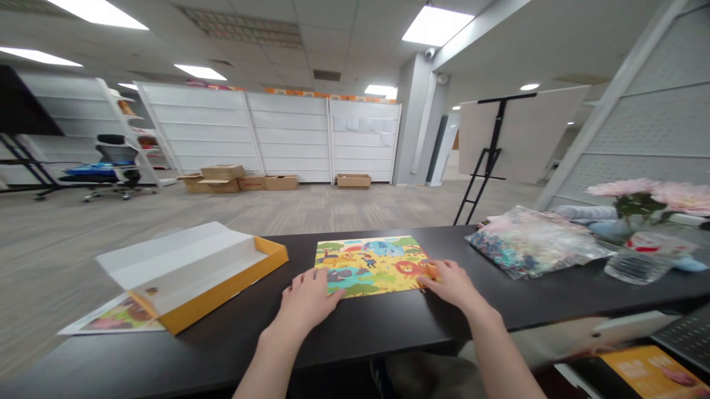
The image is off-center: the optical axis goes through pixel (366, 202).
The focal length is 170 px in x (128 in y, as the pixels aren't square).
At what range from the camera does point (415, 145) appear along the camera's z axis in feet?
9.655

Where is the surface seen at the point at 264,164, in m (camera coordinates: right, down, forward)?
(-1.727, -0.848, 2.919)

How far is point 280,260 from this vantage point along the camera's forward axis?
417mm

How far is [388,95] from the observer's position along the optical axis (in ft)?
11.638

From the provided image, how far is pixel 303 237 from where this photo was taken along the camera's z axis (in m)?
1.565

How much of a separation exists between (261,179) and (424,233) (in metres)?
2.713

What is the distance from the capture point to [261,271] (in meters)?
0.380

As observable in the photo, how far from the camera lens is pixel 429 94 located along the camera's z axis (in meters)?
2.475

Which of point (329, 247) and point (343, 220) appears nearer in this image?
point (329, 247)

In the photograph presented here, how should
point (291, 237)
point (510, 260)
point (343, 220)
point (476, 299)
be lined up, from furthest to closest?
point (343, 220) > point (291, 237) > point (510, 260) > point (476, 299)

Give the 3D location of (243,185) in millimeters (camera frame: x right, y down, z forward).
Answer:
(-1975, -366, 2760)

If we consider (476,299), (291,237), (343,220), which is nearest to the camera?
(476,299)

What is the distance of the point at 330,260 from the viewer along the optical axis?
1.483 ft

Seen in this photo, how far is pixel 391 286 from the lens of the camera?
0.375 metres

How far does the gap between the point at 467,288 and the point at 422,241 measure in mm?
1030

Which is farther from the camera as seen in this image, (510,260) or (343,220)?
(343,220)

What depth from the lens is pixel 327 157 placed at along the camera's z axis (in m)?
2.941

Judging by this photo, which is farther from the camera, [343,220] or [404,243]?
[343,220]

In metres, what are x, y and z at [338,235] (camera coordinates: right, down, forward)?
(-0.261, 0.410, 1.631)

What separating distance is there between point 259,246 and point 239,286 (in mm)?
143

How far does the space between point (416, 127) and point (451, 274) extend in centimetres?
305.0

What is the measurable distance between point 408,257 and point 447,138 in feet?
10.868

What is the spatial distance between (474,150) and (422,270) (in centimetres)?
116.6
